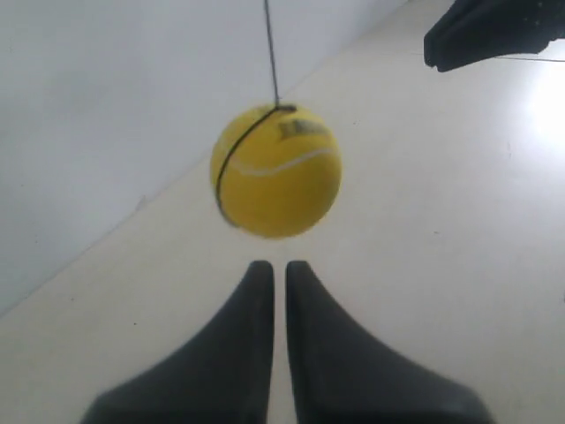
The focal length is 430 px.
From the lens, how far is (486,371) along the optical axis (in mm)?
323

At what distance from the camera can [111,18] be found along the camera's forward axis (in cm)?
46.3

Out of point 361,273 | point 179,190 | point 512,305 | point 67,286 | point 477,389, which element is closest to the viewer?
point 477,389

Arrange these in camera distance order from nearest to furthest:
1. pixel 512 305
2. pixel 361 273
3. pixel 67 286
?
pixel 512 305
pixel 361 273
pixel 67 286

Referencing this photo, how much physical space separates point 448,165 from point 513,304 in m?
0.209

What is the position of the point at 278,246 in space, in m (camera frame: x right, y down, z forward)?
(-0.003, 0.058, 0.467)

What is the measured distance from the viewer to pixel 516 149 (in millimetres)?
537

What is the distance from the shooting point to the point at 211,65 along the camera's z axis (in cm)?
59.8

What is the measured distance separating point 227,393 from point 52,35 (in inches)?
18.04

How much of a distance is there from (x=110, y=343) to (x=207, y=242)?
141 millimetres

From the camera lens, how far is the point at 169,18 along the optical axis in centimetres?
52.0

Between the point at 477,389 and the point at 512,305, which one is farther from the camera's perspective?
the point at 512,305

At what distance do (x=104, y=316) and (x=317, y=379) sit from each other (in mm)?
425

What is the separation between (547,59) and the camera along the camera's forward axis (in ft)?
2.374

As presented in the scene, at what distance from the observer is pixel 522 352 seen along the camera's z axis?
0.331 meters

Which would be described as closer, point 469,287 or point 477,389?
point 477,389

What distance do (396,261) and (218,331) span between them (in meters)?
0.369

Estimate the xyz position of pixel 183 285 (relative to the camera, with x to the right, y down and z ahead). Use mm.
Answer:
(-100, 95, 445)

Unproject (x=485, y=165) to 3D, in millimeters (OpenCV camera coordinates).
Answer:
(244, -32, 521)

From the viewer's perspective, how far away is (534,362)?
1.059 ft

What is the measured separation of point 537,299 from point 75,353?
0.407 metres

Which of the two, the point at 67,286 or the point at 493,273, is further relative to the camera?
the point at 67,286

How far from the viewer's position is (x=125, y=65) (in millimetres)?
493
